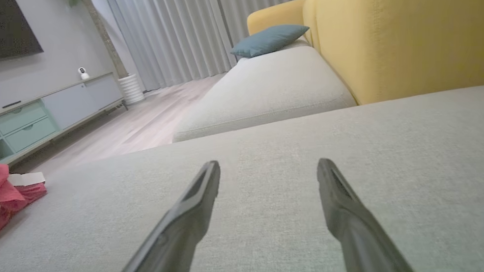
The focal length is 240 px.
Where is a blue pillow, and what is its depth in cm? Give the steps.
Pixel: (266, 41)
Endpoints: (235, 54), (303, 26)
Span in pixels = √((303 − 235)² + (54 − 26)²) = 74 px
Real span ≈ 53.0 cm
Distance from the camera = focal length × real span / span in pixels = 240 × 53.0 / 74 = 171.9 cm
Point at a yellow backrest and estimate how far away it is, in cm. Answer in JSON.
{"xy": [412, 14], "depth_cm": 47.2}
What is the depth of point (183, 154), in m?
0.44
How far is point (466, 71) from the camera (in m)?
0.51
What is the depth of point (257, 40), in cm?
170.3
